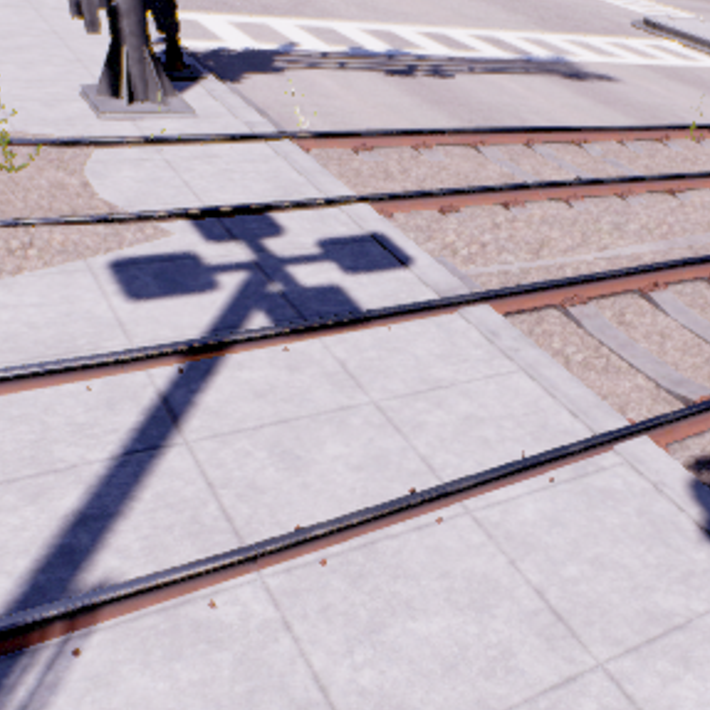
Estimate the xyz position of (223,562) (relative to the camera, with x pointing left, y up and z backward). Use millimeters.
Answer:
(621, -1049, -4015)

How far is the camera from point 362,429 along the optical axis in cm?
526

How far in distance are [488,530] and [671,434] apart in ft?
6.07

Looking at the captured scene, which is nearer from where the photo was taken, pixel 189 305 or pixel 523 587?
pixel 523 587

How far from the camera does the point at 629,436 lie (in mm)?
5197

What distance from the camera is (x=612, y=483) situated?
4836 millimetres

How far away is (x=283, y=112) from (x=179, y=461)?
855 centimetres

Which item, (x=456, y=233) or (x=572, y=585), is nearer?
(x=572, y=585)

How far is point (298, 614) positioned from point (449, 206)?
609 cm

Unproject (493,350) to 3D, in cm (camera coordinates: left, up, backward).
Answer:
(-112, 2, -626)

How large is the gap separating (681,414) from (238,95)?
926cm

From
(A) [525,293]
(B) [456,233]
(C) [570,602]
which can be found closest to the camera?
(C) [570,602]

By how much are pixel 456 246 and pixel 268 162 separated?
8.25 feet

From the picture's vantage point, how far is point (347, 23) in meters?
19.0

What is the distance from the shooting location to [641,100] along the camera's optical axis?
15.9m

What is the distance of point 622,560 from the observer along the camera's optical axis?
423cm

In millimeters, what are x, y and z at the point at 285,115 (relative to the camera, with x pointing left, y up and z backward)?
(849, 3337, -12334)

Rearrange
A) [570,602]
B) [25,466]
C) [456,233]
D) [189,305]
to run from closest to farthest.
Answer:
[570,602] < [25,466] < [189,305] < [456,233]

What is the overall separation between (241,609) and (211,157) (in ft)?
21.9

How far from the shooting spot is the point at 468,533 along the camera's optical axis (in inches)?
174

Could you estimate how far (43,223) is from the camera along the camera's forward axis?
24.6ft

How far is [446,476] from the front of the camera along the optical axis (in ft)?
15.9

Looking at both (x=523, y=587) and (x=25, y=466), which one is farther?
(x=25, y=466)
